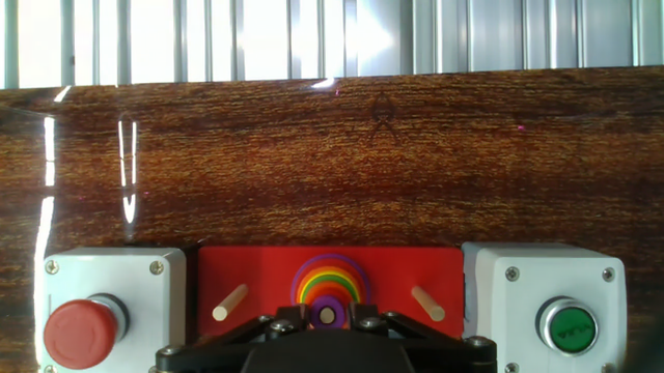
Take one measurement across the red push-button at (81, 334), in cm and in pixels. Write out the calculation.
True size: about 3.3 cm
Edge pixels: (44, 334), (115, 334)
Apparent size = 115 - 44 = 71 px
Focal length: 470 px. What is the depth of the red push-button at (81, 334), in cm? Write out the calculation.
Distance from the camera = focal length * true size / apparent size = 470 * 3.3 / 71 = 21.8 cm
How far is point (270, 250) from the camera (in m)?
0.318
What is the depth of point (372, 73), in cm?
33.2
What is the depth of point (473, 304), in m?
0.293
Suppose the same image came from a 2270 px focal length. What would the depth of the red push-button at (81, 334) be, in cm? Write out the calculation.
Distance from the camera = focal length * true size / apparent size = 2270 * 3.3 / 71 = 105.5 cm
